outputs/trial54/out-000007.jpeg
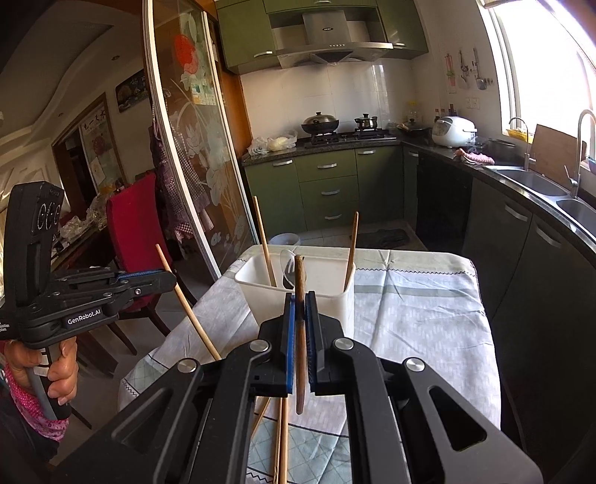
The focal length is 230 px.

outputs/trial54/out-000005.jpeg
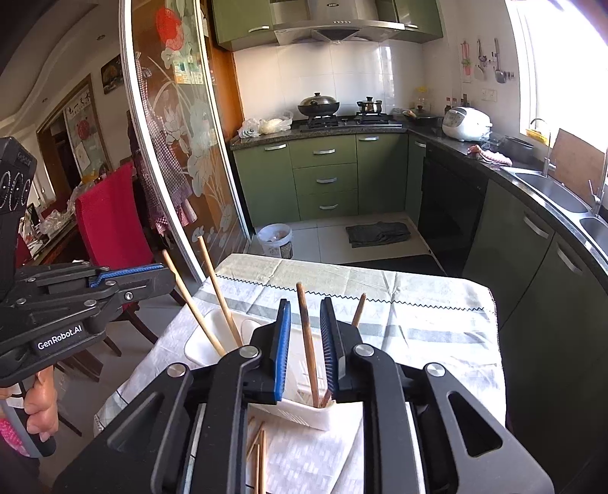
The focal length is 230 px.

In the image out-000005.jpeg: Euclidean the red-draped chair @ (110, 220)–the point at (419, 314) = 113 centimetres
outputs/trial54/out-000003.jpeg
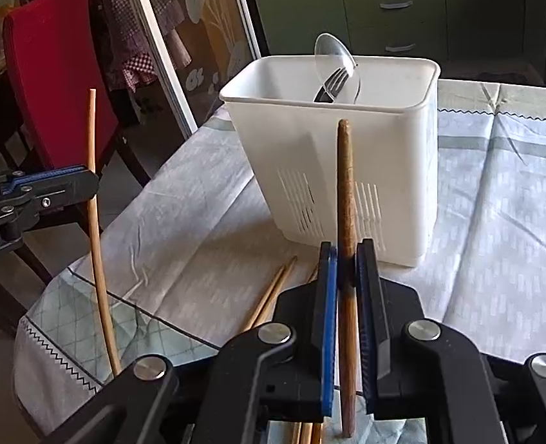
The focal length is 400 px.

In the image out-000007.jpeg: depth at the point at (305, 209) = 189 centimetres
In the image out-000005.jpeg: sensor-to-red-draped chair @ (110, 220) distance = 76 centimetres
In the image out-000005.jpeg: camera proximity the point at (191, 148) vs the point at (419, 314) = the point at (419, 314)
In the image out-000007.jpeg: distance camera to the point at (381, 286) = 43 centimetres
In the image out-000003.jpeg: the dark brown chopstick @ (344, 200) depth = 13 centimetres
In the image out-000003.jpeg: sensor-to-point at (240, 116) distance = 27 centimetres
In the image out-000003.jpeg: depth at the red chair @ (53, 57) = 91 centimetres
